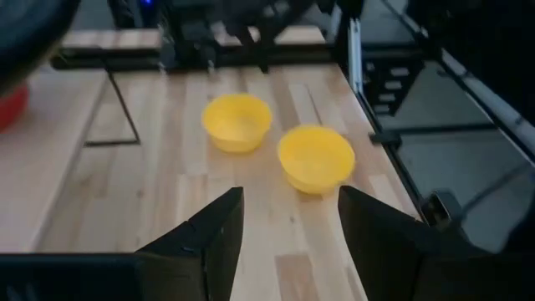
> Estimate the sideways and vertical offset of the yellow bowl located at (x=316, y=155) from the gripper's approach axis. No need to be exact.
Right: 7 centimetres, down: 11 centimetres
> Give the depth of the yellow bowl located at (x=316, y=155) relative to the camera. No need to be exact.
47 centimetres
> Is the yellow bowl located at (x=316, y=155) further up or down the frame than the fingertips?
Up
